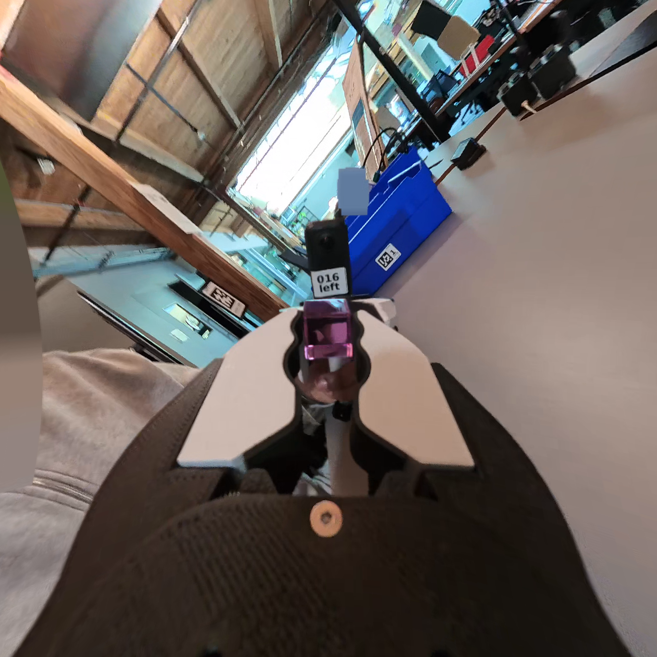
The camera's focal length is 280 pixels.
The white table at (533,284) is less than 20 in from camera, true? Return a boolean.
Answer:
true
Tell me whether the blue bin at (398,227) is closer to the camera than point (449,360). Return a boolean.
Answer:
false
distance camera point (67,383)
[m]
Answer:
It's about 0.327 m away.
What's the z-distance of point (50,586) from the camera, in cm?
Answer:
Point (50,586) sits about 19.2 cm away.
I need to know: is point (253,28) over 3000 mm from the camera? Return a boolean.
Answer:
true
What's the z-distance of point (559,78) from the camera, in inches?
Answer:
I'd say 17.8 in.
